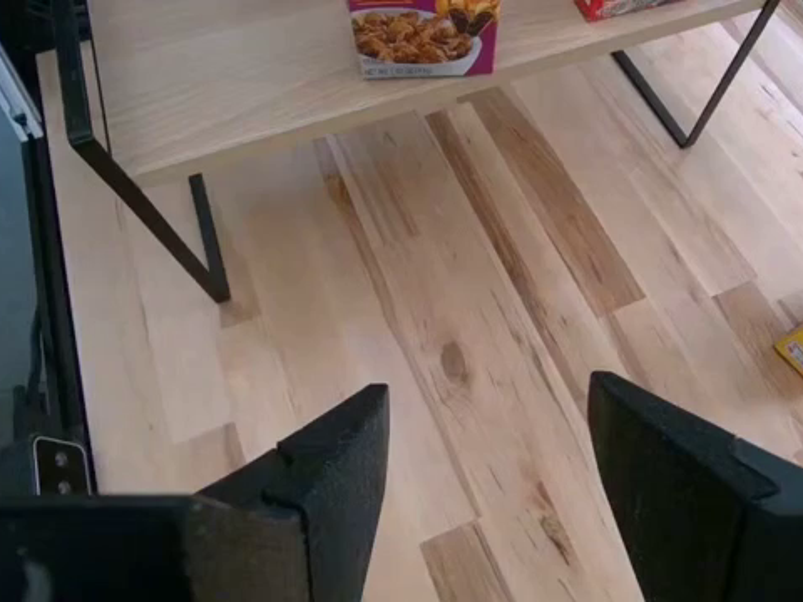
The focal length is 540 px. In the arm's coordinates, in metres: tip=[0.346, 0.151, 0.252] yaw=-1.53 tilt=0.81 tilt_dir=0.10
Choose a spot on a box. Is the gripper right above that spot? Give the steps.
Box: pixel (424, 39)
Spot straight below the gripper: (480, 508)
Gap right in the image ≈ -0.024 m
Gap up in the image ≈ 0.214 m
Image right, in the arm's axes = (cos(yaw), sin(yaw)) = (cos(-1.53), sin(-1.53)) = (0.041, -0.999)
Image up, in the arm's axes = (-sin(yaw), cos(yaw)) = (0.999, 0.041)
Move = gap right · image right + gap up · image up = -0.024 · (0.041, -0.999) + 0.214 · (0.999, 0.041) = (0.213, 0.033) m
Goal = tip + move = (0.346, 0.151) + (0.213, 0.033) = (0.559, 0.184) m
Distance to move = √(0.213² + 0.033²) = 0.216 m
Lined up (within 0.02 m)? 0.216 ≥ 0.02, so no
